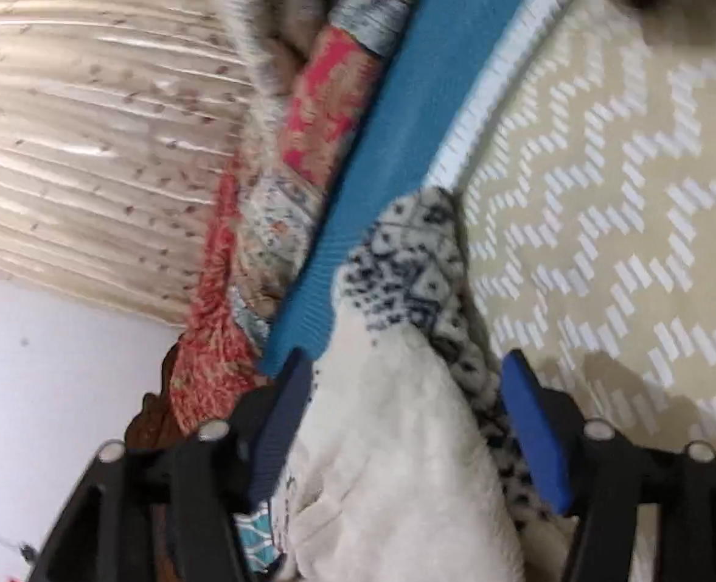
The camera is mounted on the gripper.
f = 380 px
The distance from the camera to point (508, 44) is 0.208 m.
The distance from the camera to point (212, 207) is 1.317 m.
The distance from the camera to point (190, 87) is 0.995 m.
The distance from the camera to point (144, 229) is 1.348 m.
